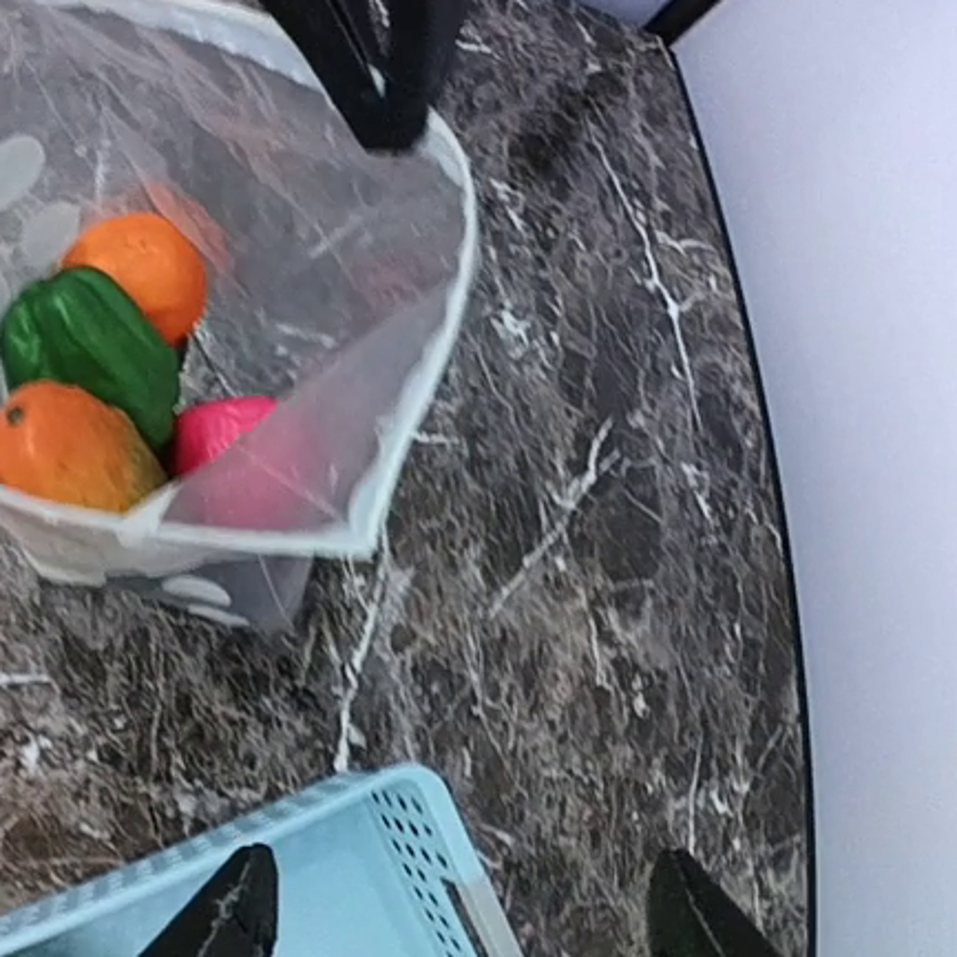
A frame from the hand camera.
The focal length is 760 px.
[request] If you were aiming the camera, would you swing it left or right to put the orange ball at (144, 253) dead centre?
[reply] left
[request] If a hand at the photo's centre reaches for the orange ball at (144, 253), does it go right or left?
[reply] left
